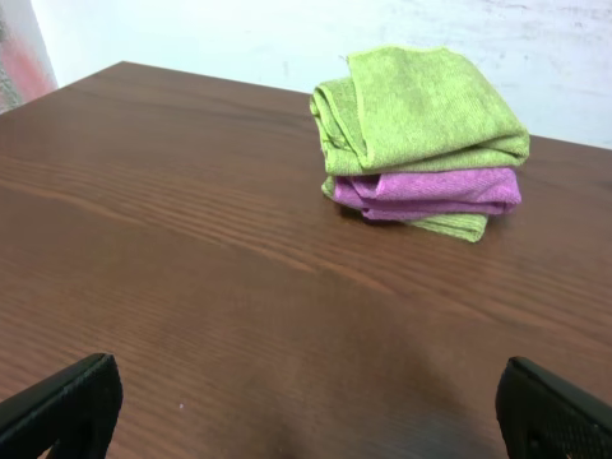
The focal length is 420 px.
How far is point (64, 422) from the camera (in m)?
0.07
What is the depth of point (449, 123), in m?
0.32
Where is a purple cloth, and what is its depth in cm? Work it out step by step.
Position in the image: (397, 195)
Edge pixels: (334, 199), (518, 190)
Size in the image = √((518 − 334)² + (199 − 190)²) = 184 px
True size ≈ 14.9 cm
Distance = focal length × true size / size in the image = 420 × 14.9 / 184 = 34.0 cm
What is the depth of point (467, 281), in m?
0.33
